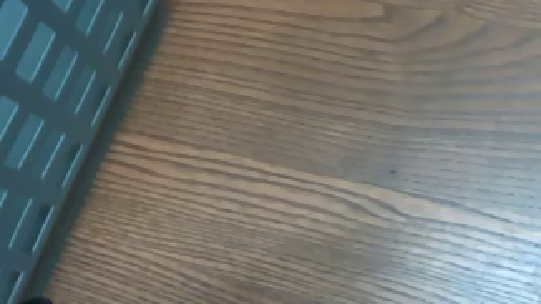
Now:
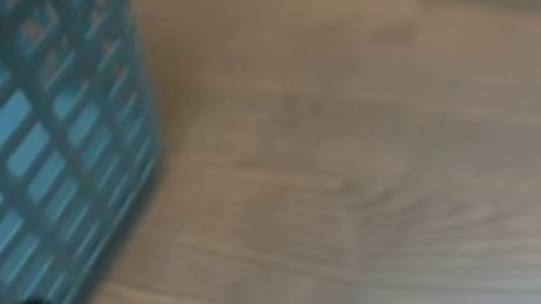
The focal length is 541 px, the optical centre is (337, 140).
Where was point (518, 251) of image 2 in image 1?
out of view
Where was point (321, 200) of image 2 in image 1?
[358, 30]
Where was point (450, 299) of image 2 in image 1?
[511, 147]
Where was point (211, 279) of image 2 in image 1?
[236, 127]
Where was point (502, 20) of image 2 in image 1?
out of view
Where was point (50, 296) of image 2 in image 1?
[51, 160]
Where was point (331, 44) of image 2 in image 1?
out of view
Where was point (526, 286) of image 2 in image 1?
out of view
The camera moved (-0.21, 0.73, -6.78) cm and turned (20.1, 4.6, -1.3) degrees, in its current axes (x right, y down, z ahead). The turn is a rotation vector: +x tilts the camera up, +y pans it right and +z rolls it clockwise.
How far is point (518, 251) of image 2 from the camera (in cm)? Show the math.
In image 1: out of view, so can't triangulate
Depth by eye ≈ 39.9 cm
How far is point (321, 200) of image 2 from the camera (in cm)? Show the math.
In image 1: (358, 30)
Lens distortion: small
Corrected for the turn = (358, 30) rotated by (-20.1, -4.6, 1.3) degrees = (314, 222)
Shift in y = 222 − 200 = 22 px
Pixels from centre = 222 − 140 = 82 px
Depth = (focal length × move down − pixels from centre × move ahead) ÷ shift = (541 × 0.73 − 82 × (-6.78)) ÷ 22 = (394.93 − (-555.96)) ÷ 22 = 950.89 ÷ 22 = 43.2 cm
